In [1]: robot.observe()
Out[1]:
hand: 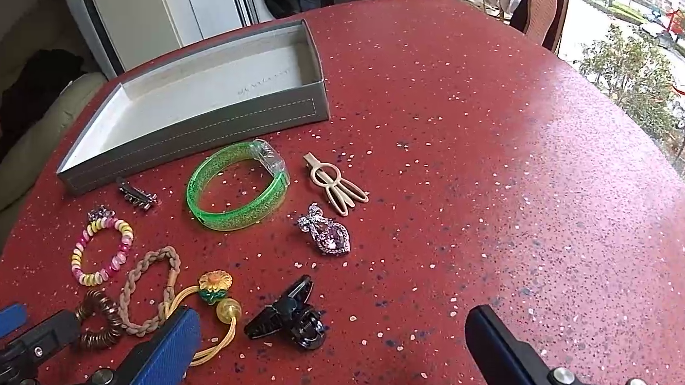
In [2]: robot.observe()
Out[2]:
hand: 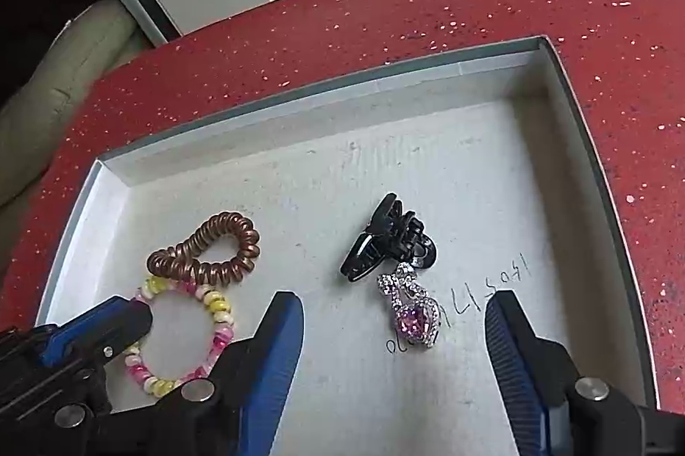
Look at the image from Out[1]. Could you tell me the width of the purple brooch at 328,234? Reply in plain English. Width-wise, the purple brooch at 328,234 comes in at 17mm.
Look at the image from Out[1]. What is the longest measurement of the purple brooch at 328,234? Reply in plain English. From one end to the other, the purple brooch at 328,234 is roughly 32mm.
